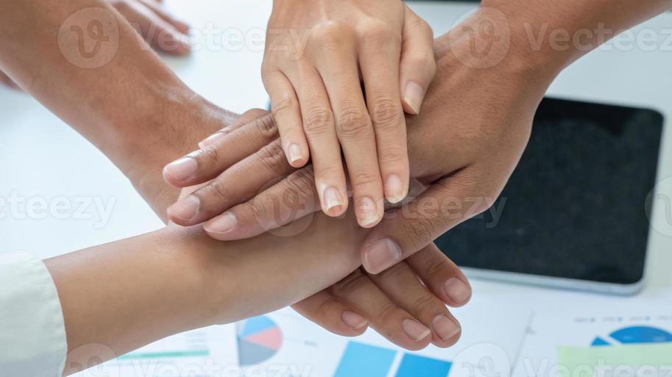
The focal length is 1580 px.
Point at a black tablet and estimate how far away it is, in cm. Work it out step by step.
Position in the image: (571, 202)
Edge pixels: (497, 278), (657, 113)
Apparent size = sqrt((657 - 497)^2 + (278 - 113)^2) = 230 px
Actual size ≈ 15.0 cm
Distance from the camera = focal length * actual size / apparent size = 1580 * 15.0 / 230 = 103.0 cm
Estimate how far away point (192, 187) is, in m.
0.988
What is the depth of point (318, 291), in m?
0.985
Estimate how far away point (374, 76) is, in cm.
99.2
